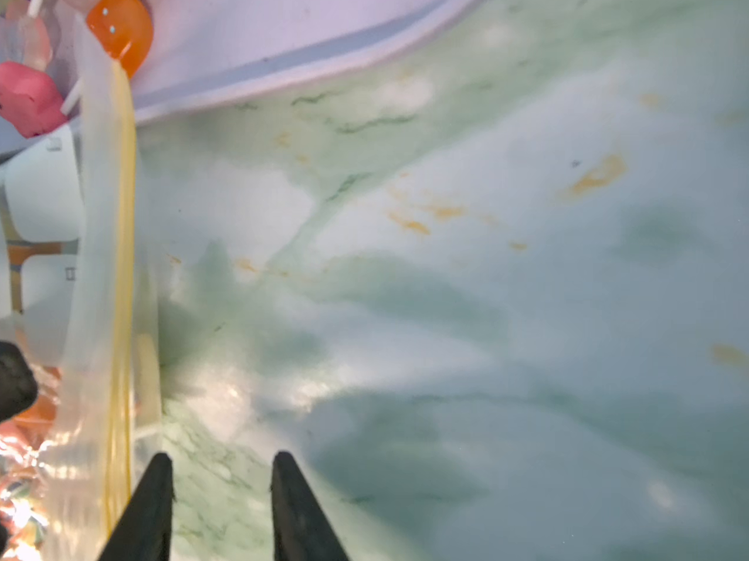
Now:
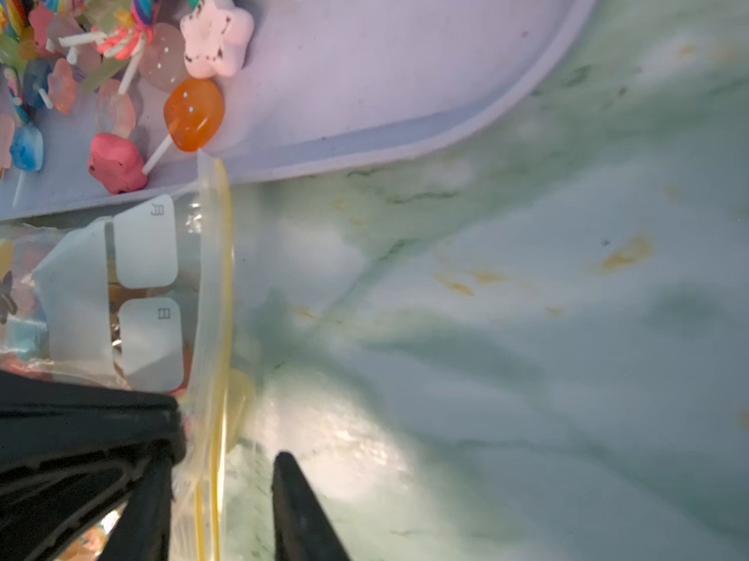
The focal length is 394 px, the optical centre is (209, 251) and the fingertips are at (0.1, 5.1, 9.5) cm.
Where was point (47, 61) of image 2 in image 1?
out of view
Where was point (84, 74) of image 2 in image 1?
out of view
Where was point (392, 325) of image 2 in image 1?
[341, 273]
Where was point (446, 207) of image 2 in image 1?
[401, 133]
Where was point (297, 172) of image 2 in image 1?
[232, 94]
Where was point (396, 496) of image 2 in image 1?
[345, 462]
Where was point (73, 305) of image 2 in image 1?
out of view
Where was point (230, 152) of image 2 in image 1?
[160, 83]
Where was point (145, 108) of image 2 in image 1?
[63, 36]
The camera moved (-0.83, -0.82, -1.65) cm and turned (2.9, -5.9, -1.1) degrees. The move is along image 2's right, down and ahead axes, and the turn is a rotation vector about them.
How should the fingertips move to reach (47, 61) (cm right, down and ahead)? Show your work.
In image 1: out of view, so can't triangulate
Depth ≈ 18.5 cm
Right of the camera ≈ -7.7 cm
Down from the camera ≈ -8.4 cm
Offset = (right, down, depth) - fingertips = (-7.7, -8.4, 18.5) - (0.1, 5.1, 9.5) = (-7.8, -13.5, 9.0) cm
Between the fingers? no
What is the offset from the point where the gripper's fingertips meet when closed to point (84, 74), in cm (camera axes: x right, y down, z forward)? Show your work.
In image 1: out of view, so can't triangulate
Depth ≈ 15.3 cm
Right of the camera ≈ -4.9 cm
Down from the camera ≈ -6.4 cm
Offset = (right, down, depth) - fingertips = (-4.9, -6.4, 15.3) - (0.1, 5.1, 9.5) = (-5.0, -11.5, 5.8) cm
Between the fingers? no
